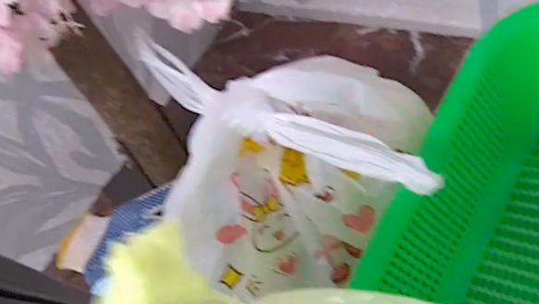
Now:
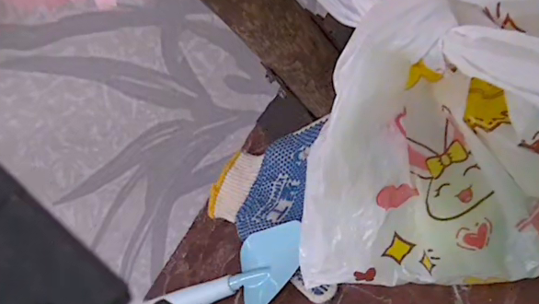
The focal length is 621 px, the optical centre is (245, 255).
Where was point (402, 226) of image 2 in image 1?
[234, 258]
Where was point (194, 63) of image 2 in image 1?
[45, 137]
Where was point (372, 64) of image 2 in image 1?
[218, 134]
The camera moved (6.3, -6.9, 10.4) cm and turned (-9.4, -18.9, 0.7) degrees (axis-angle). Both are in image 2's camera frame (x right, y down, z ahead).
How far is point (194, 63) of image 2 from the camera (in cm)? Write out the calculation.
Same point in image 1: (45, 137)
Lens distortion: small, but non-square pixels can throw off triangulation
Depth ~ 68.2 cm
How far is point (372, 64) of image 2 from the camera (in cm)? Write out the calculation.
Same point in image 1: (218, 134)
Lens distortion: small, but non-square pixels can throw off triangulation
Depth ~ 35.1 cm
